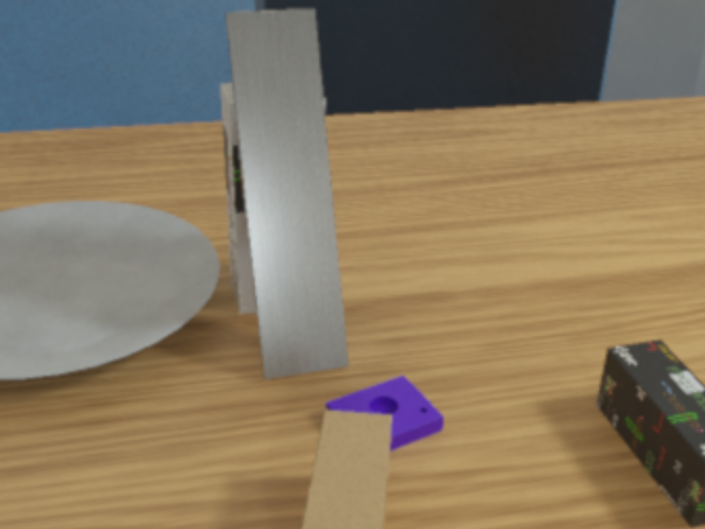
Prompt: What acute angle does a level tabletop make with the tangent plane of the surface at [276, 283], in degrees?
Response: 64°.

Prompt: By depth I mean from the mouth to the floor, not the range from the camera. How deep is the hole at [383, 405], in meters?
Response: 0.008 metres.

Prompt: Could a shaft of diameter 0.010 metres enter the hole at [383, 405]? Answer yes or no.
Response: Yes.

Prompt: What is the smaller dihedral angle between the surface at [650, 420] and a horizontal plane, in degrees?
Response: 90°.

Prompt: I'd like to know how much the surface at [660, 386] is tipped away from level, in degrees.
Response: 1°.

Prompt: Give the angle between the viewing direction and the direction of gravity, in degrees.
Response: 59°.

